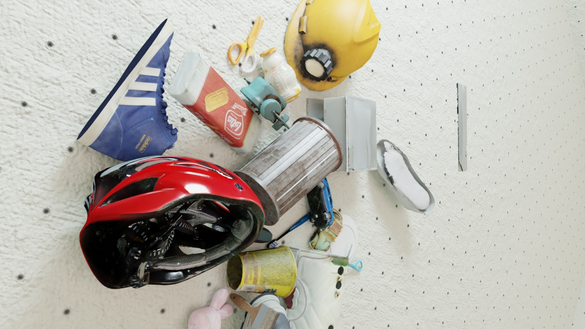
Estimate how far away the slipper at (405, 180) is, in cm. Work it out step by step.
Edge pixels: (378, 141), (426, 213)
Real size across the view ~ 22.8 cm
Size in pixels = sqrt((426 - 378)**2 + (213 - 141)**2) = 87 px
Focal length ~ 420 px
Distance from the camera = focal length * real size / size in pixels = 420 * 22.8 / 87 = 110.1 cm
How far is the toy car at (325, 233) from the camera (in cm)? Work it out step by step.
Edge pixels: (340, 213), (313, 249)
Real size across the view ~ 10.1 cm
Size in pixels = sqrt((340 - 313)**2 + (249 - 213)**2) = 45 px
Distance from the camera = focal length * real size / size in pixels = 420 * 10.1 / 45 = 94.3 cm
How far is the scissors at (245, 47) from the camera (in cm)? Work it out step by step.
Edge pixels: (259, 15), (250, 73)
Real size across the view ~ 11.4 cm
Size in pixels = sqrt((259 - 250)**2 + (73 - 15)**2) = 59 px
Distance from the camera = focal length * real size / size in pixels = 420 * 11.4 / 59 = 81.2 cm
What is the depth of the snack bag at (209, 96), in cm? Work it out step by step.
Edge pixels: (177, 68), (257, 136)
Real size across the view ~ 17.8 cm
Size in pixels = sqrt((257 - 177)**2 + (136 - 68)**2) = 105 px
Distance from the camera = focal length * real size / size in pixels = 420 * 17.8 / 105 = 71.2 cm
